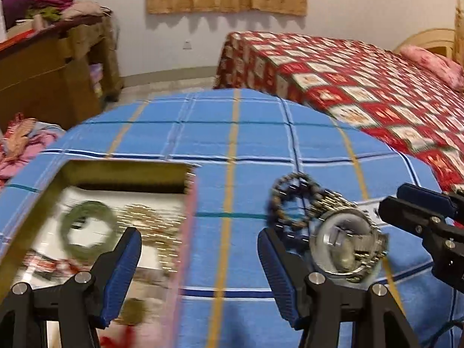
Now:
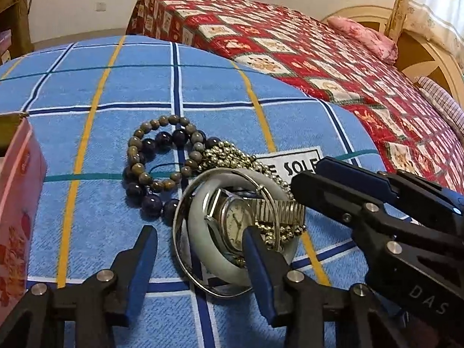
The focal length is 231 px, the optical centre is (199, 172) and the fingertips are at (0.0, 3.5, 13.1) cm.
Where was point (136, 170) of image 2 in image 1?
[279, 214]
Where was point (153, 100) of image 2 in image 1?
[277, 156]
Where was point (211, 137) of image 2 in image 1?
[323, 188]
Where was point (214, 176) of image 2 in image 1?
[331, 218]
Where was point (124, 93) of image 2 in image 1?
[253, 148]
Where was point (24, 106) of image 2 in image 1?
[165, 150]
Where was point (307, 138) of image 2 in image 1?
[391, 187]
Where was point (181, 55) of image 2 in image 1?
[291, 113]
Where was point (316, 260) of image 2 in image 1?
[391, 280]
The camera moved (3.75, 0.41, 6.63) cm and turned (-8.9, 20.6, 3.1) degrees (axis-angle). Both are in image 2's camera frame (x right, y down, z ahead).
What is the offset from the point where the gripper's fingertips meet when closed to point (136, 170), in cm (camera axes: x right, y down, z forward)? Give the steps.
Same point in image 1: (279, 214)
Lens distortion: too large to triangulate
Depth by eye ≈ 14.1 cm
Right of the camera = (x − centre x) × depth / focal length = (136 − 199) × 14.1 / 231 = -3.8 cm
Down from the camera = (y − centre y) × depth / focal length = (170 − 172) × 14.1 / 231 = -0.1 cm
Offset = (right, down, depth) − fingertips = (-3.8, -0.1, 14.1) − (0.0, 3.5, 13.1) = (-3.8, -3.6, 1.0) cm
Would closing now pinch that exact spot? no
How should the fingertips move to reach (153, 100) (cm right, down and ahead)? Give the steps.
Same point in image 1: (277, 156)
Lens distortion: too large to triangulate
Depth by eye ≈ 21.0 cm
Right of the camera ≈ -4.4 cm
Down from the camera ≈ -6.9 cm
Offset = (right, down, depth) − fingertips = (-4.4, -6.9, 21.0) − (0.0, 3.5, 13.1) = (-4.4, -10.4, 7.9) cm
Would closing now pinch that exact spot? no
